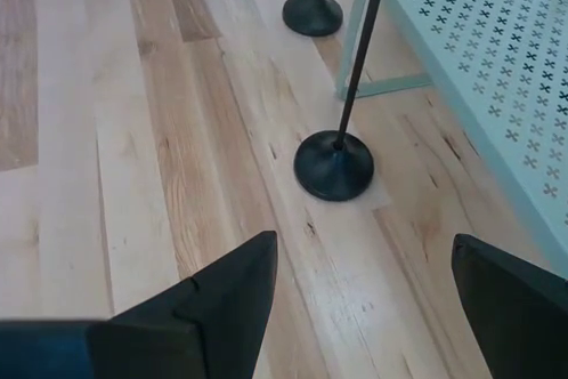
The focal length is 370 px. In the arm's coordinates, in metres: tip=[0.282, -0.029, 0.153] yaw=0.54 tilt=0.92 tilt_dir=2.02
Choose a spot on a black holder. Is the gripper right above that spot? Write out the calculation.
Black holder: at (311, 10)
Where the gripper would land: (318, 340)
Offset right in the picture ≈ -0.014 m
Offset up in the picture ≈ 0.328 m
Picture right, in the arm's axes = (cos(yaw), sin(yaw)) = (cos(0.54), sin(0.54)) = (0.858, 0.514)
Picture up, in the arm's axes = (-sin(yaw), cos(yaw)) = (-0.514, 0.858)
Move = offset right × picture right + offset up × picture up = -0.014 × (0.858, 0.514) + 0.328 × (-0.514, 0.858) = (-0.181, 0.274) m
Goal = tip + move = (0.282, -0.029) + (-0.181, 0.274) = (0.101, 0.245) m
Distance to move = √((-0.181)² + 0.274²) = 0.328 m
Lined up (within 0.02 m)? 0.328 ≥ 0.02, so no
